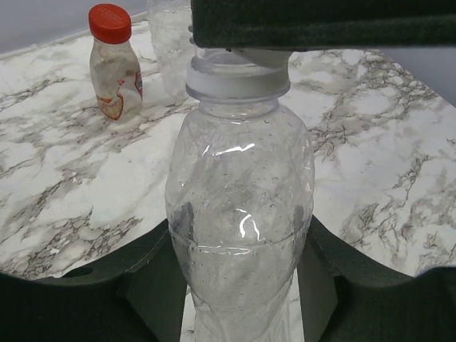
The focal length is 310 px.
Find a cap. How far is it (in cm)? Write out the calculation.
Position in the image: (109, 20)
Opposite edges: (110, 4), (110, 43)
Span in pixels = 43 - 4 = 39 px
Real span ~ 4.2 cm
Depth = focal length * real span / span in pixels = 310 * 4.2 / 39 = 33.4 cm
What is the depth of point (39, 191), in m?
0.36
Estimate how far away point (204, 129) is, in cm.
9.1
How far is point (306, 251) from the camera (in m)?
0.11
